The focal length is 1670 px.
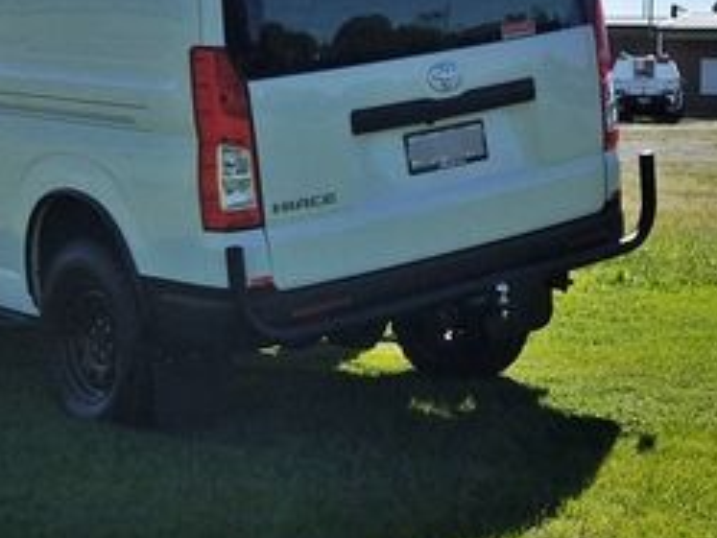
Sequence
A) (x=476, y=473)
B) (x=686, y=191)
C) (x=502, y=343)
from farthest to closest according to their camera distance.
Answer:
(x=686, y=191)
(x=502, y=343)
(x=476, y=473)

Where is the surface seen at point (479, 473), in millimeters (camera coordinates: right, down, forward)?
(430, 735, 6180)

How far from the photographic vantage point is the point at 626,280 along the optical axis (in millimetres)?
11350

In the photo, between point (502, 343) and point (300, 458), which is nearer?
point (300, 458)

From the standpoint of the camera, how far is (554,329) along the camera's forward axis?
9.36 meters

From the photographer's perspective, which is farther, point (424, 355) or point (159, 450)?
point (424, 355)

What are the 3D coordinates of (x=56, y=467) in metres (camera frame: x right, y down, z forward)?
(-1.13, 0.75, 6.25)

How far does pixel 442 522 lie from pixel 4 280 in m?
2.60

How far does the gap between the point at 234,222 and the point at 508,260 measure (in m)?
1.34

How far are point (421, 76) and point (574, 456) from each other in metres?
1.55

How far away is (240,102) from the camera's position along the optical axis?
239 inches

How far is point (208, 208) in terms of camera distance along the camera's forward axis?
609 centimetres

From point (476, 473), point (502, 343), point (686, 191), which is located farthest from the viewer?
point (686, 191)

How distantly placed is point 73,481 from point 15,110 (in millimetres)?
1710

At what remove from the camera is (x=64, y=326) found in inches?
275

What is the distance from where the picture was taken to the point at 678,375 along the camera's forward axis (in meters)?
7.96

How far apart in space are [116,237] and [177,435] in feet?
2.75

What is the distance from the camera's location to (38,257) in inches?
277

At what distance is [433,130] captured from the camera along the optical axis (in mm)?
6594

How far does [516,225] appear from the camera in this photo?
6928 millimetres

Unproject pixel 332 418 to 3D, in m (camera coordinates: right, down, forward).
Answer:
(-0.11, 0.62, 7.05)

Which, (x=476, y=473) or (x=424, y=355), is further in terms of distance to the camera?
(x=424, y=355)

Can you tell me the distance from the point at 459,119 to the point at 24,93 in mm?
1793
